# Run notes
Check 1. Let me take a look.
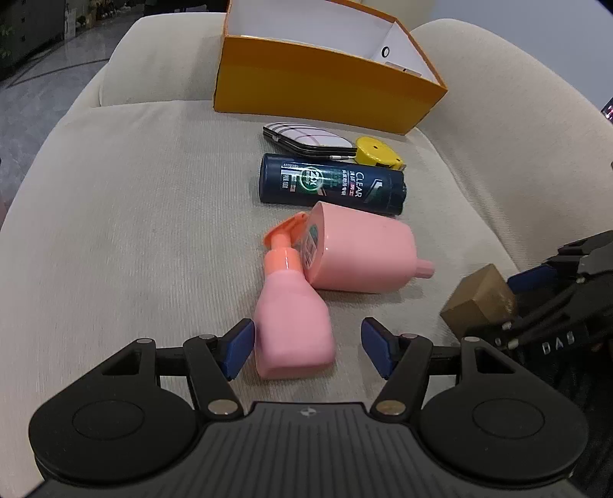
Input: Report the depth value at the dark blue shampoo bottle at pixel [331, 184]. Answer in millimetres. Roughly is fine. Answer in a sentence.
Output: The camera sees the dark blue shampoo bottle at pixel [331, 184] at a depth of 238 mm.
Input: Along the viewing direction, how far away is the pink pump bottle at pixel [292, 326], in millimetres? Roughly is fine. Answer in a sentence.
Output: The pink pump bottle at pixel [292, 326] lies at roughly 150 mm from the camera.
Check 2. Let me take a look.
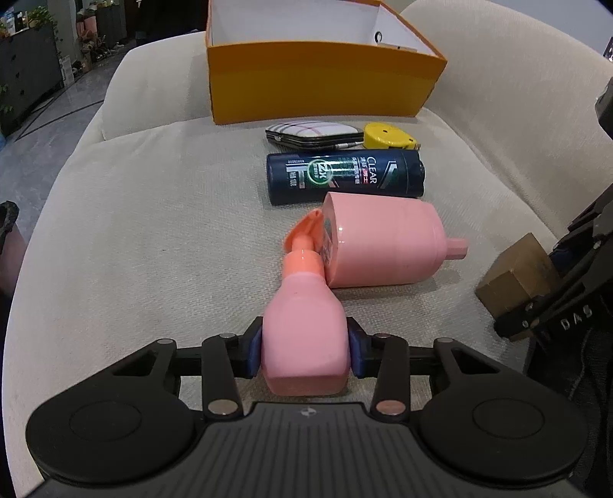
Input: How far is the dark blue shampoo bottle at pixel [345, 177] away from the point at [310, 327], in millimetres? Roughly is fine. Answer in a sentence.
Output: From the dark blue shampoo bottle at pixel [345, 177] to the point at [310, 327] it is 141 mm.
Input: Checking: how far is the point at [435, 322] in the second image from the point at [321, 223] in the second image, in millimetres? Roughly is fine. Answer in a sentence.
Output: The vector from the point at [435, 322] in the second image to the point at [321, 223] in the second image has a length of 104 mm.
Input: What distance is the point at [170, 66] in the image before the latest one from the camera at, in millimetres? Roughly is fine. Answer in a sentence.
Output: The camera sees the point at [170, 66] in the image before the latest one at a depth of 336 mm.
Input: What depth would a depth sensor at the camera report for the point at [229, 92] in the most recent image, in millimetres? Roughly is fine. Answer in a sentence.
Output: The point at [229, 92] in the most recent image lies at roughly 268 mm from the camera.
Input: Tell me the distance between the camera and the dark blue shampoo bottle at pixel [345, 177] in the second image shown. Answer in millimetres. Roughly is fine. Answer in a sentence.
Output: Along the camera's viewing axis, the dark blue shampoo bottle at pixel [345, 177] in the second image shown is 221 mm out.
